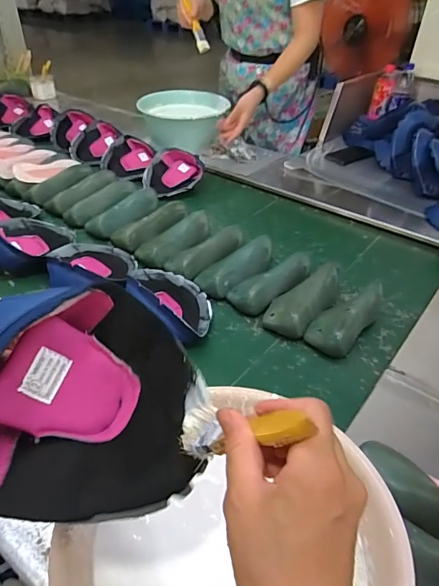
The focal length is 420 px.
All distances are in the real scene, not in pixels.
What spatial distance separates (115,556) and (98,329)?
241mm

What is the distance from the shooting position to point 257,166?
1395 mm

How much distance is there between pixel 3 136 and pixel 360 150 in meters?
1.212

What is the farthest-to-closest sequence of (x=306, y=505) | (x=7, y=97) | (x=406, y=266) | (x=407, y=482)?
(x=7, y=97)
(x=406, y=266)
(x=407, y=482)
(x=306, y=505)

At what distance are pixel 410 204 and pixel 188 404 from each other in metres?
1.085

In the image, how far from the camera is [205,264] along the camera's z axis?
3.020ft

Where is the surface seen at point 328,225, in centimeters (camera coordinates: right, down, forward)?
(29.0, -17.8, 113.8)

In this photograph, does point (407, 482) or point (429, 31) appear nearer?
point (407, 482)

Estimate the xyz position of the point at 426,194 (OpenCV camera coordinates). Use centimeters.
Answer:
(58.0, -27.3, 120.6)

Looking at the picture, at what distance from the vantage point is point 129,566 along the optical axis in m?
0.376

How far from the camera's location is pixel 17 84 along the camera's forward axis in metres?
2.048

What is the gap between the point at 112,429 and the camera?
12.25 inches

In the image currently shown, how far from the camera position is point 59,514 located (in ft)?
0.835

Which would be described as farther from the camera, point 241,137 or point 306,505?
point 241,137

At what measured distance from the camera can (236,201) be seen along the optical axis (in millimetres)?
1243

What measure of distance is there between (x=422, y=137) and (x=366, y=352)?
0.741 metres

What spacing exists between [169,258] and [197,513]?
0.620 metres

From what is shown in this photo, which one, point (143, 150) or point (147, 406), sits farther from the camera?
point (143, 150)

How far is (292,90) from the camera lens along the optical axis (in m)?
1.488

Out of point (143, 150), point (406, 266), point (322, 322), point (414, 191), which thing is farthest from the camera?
point (143, 150)

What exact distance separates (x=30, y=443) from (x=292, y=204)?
1.063 m

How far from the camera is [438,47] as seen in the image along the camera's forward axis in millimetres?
1492

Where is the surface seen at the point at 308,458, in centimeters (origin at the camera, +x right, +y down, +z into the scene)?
(4.6, 8.6, 21.1)
